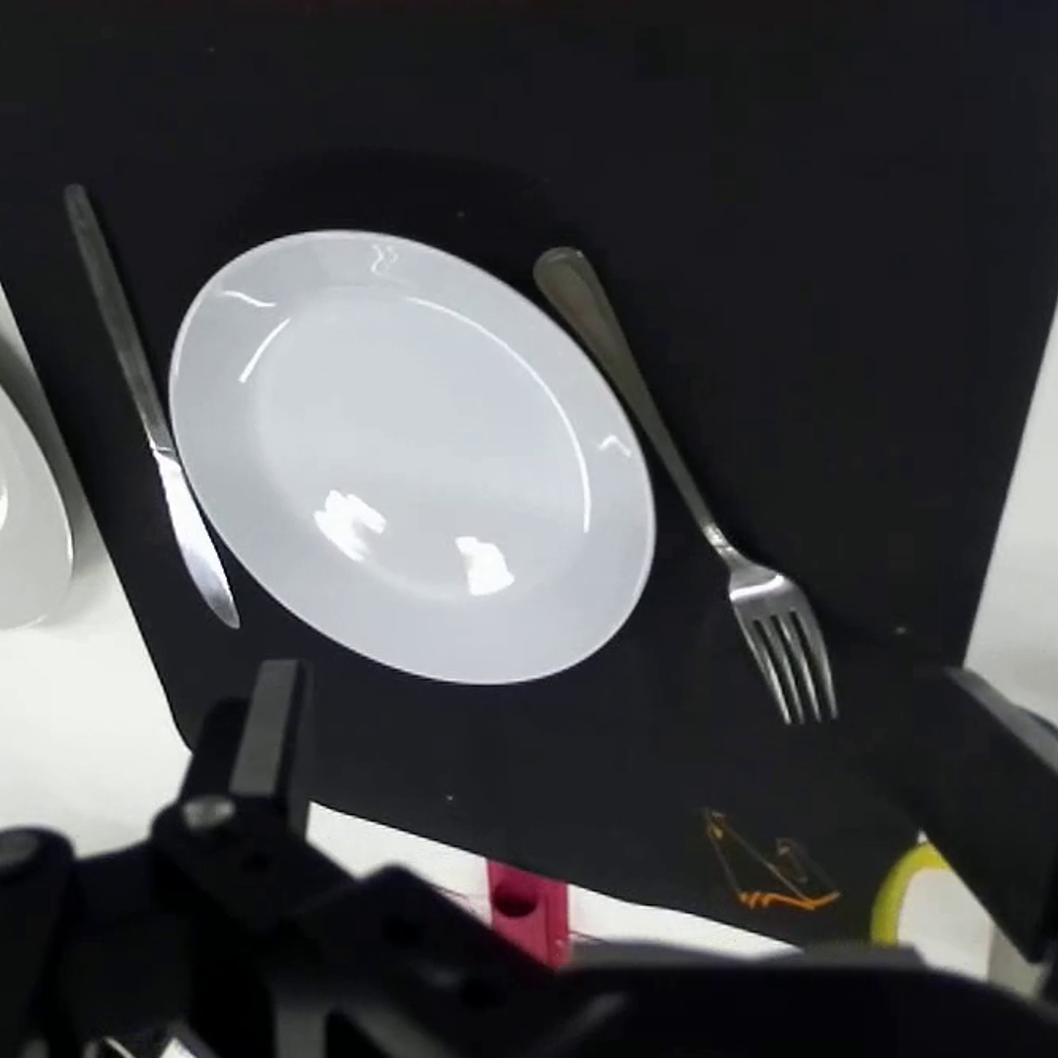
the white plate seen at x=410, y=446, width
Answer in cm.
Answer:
19.0
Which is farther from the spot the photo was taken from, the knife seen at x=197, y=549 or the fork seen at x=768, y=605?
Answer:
knife
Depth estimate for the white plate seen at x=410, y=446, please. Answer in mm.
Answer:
401
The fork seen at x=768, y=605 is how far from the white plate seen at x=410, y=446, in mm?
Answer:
138
